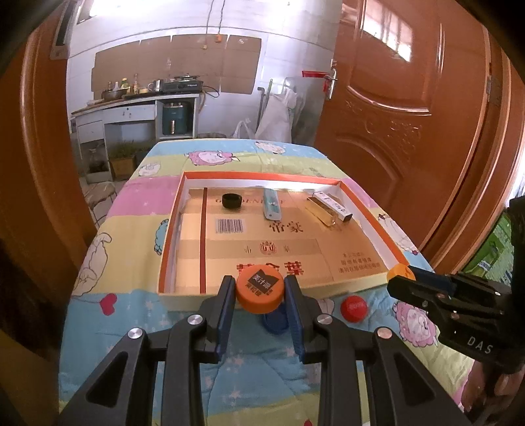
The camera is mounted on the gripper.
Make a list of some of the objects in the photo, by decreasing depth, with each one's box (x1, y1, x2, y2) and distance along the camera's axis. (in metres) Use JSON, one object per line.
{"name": "white plastic bag", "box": [255, 87, 297, 143], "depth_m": 1.347}
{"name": "white plastic bag", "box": [232, 118, 254, 139], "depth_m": 1.229}
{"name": "black gas stove", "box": [162, 75, 203, 94], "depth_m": 1.153}
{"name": "white desk", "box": [72, 93, 200, 183], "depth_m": 1.137}
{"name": "small white box", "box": [313, 191, 352, 222], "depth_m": 0.314}
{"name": "black bottle cap", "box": [222, 193, 242, 209], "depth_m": 0.289}
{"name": "light blue plastic object", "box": [263, 188, 282, 221], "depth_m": 0.279}
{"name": "red bottle cap", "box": [340, 295, 368, 323], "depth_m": 0.183}
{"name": "blue bottle cap", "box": [261, 303, 288, 335], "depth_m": 0.168}

